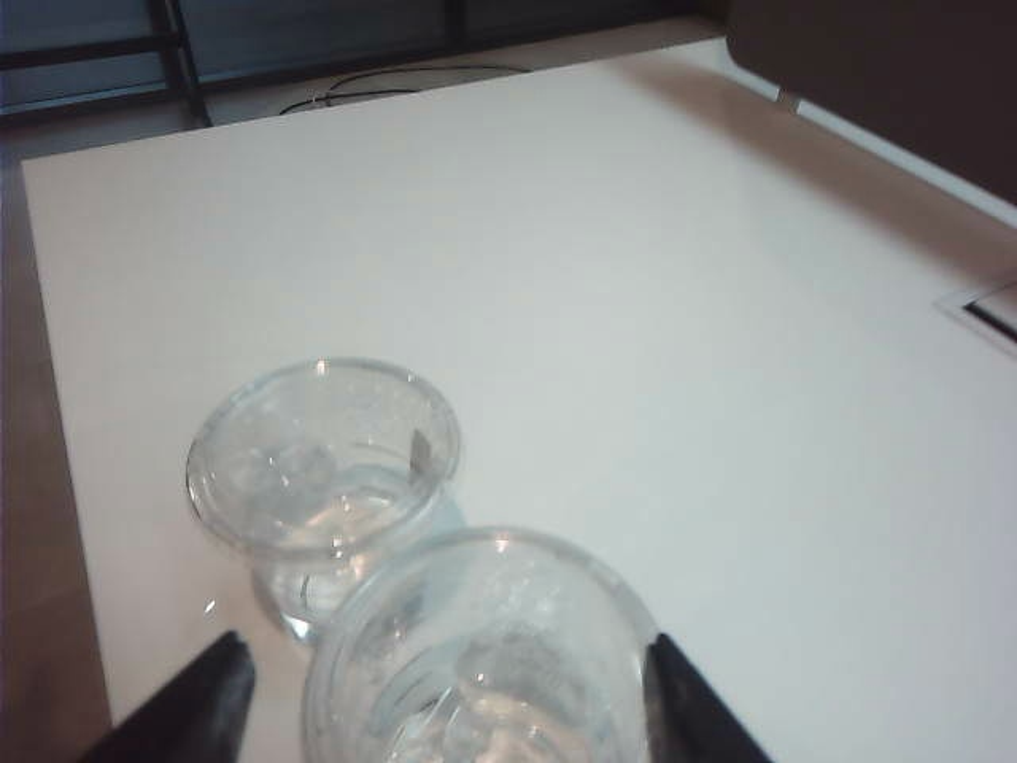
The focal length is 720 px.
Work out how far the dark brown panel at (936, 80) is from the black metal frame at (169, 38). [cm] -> 215.6 cm
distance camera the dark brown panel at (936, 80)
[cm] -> 60.9 cm
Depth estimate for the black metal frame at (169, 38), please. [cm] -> 210.7 cm
